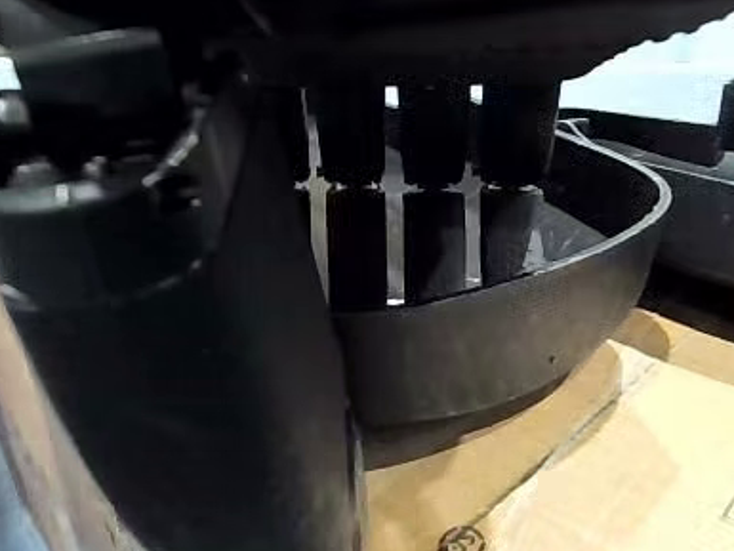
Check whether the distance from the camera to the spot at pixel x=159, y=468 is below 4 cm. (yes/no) No.
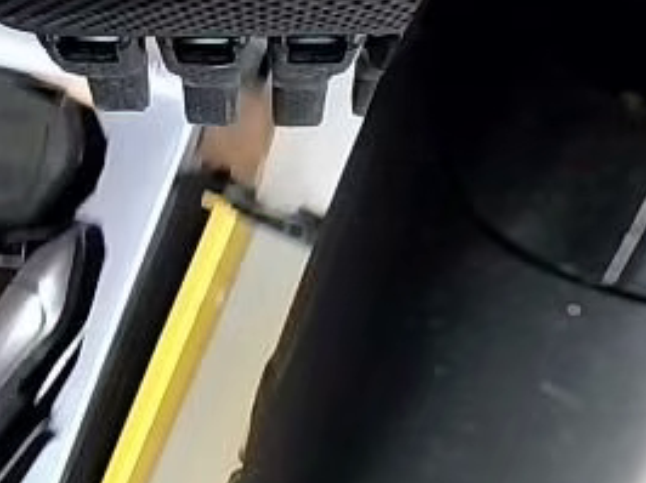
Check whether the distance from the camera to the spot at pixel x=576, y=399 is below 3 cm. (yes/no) No.
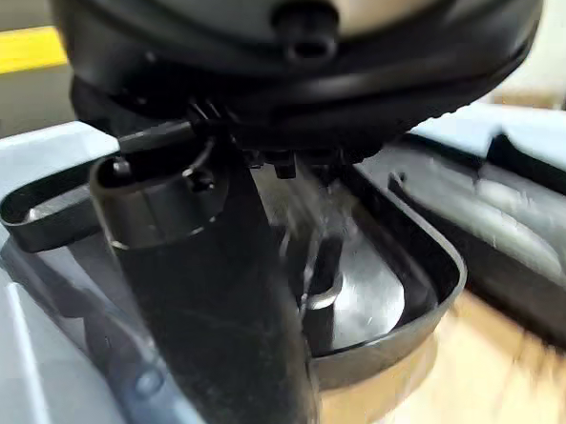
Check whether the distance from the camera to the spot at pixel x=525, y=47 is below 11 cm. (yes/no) Yes.
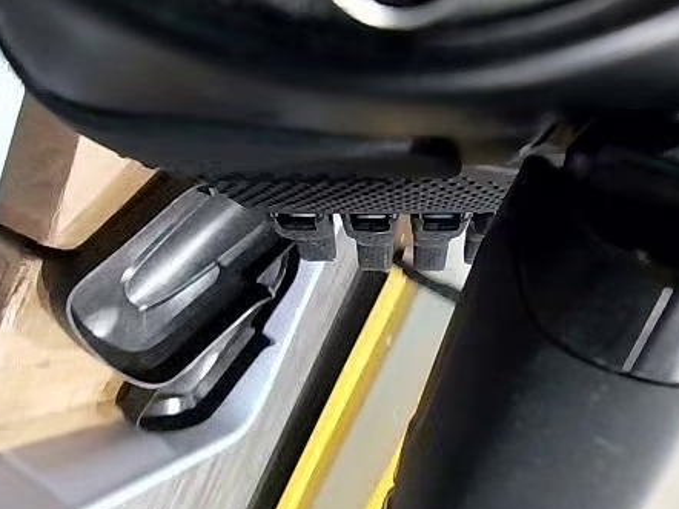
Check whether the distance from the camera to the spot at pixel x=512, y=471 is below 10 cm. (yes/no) Yes.
